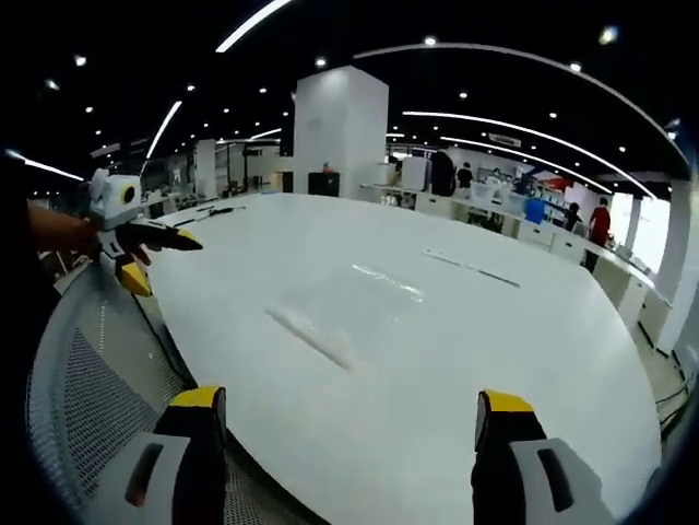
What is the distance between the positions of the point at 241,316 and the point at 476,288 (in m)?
0.46

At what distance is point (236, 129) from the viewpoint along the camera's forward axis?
15.613 feet

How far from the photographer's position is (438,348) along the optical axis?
0.948ft

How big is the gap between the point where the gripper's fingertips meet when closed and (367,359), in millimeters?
149

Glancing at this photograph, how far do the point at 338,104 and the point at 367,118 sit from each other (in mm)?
485

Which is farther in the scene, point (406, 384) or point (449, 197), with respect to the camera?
point (449, 197)

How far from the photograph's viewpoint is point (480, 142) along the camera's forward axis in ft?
14.29

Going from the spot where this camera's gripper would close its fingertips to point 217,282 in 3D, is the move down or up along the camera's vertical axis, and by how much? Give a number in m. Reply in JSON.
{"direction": "up", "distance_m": 0.053}

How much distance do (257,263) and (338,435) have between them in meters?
0.43

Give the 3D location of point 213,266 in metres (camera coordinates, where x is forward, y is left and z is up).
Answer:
(0.487, 0.325, 0.036)

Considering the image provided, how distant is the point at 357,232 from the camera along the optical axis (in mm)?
757

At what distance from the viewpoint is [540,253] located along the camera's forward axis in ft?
2.49

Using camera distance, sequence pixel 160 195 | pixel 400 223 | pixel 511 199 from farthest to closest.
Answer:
1. pixel 160 195
2. pixel 511 199
3. pixel 400 223

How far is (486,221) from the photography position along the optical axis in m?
3.96

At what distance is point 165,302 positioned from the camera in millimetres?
341

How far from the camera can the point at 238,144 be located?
5056 millimetres

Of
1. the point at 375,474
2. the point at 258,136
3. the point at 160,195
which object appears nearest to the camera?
the point at 375,474

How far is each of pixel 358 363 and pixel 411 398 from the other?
0.250 feet

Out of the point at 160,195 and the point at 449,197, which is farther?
the point at 160,195

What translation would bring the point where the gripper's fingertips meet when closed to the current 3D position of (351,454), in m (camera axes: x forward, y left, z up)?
(0.034, 0.009, -0.096)

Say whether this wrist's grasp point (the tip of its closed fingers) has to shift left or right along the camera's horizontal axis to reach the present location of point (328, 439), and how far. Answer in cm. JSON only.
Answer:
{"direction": "left", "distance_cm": 3.0}

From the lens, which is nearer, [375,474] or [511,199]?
[375,474]

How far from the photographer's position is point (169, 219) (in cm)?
104.9

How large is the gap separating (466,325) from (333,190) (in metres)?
2.63

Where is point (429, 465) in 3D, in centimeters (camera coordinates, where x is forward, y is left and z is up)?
(14.7, -7.1, -16.2)

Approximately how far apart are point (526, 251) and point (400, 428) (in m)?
0.94

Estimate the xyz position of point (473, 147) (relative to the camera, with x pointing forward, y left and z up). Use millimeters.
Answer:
(4527, -3158, 3411)
